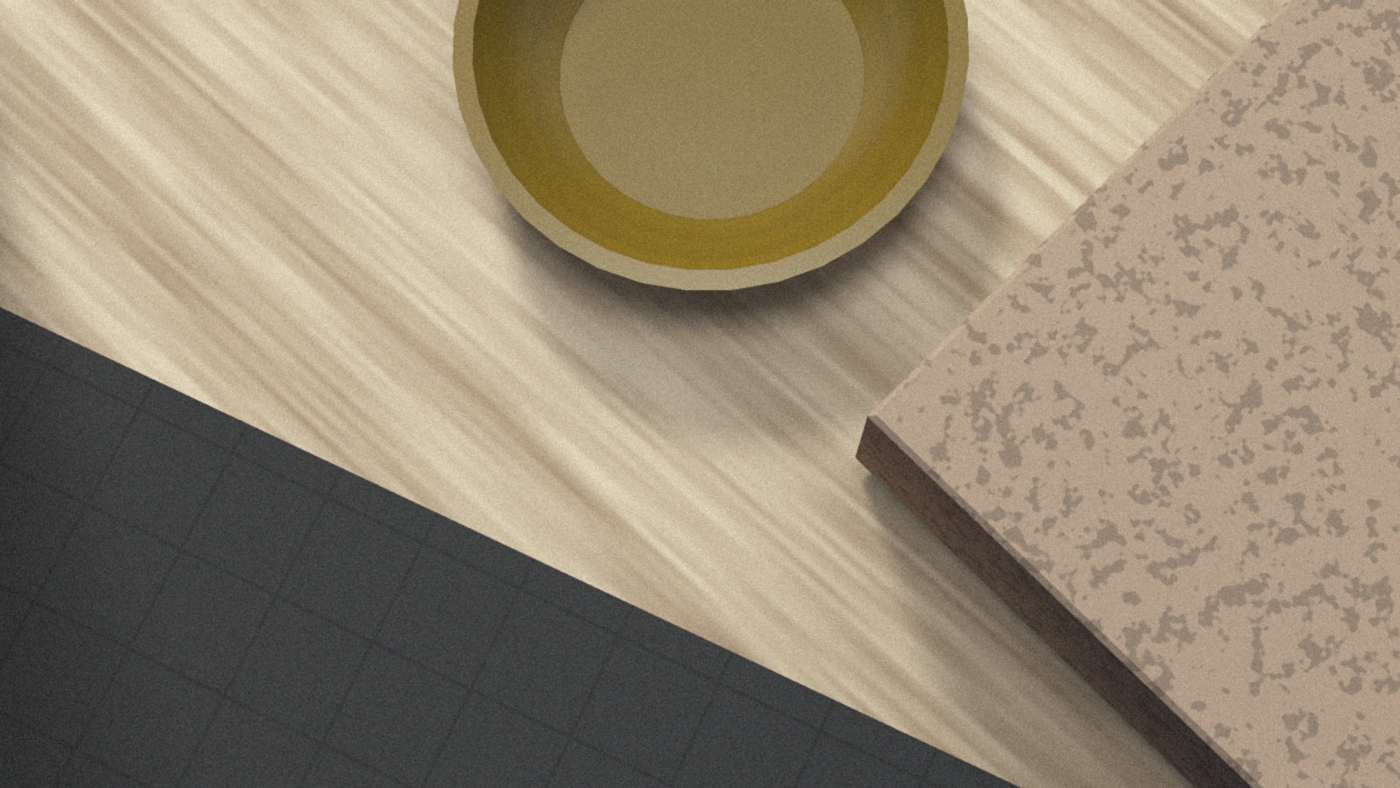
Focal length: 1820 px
Prompt: Give me the depth of the spot at (613, 137).
Response: 0.280m.

Prompt: Give me the depth of the spot at (1279, 165).
Response: 0.246m.

Prompt: Give me the depth of the spot at (1250, 0).
Response: 0.287m.

